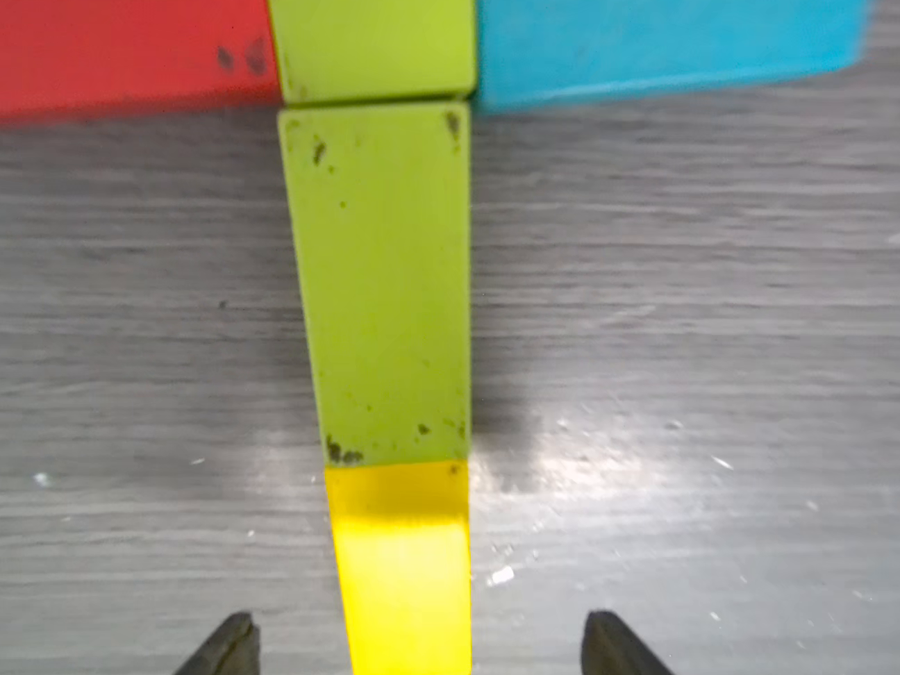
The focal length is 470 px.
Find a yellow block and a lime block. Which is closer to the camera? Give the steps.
Yellow block: pixel (404, 578), depth ≈ 10.3 cm
Lime block: pixel (383, 282), depth ≈ 8.2 cm
Compare the depths: 8.2 < 10.3
Closer: lime block
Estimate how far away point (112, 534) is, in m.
0.115
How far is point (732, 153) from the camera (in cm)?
8.9
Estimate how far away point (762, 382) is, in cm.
10.6
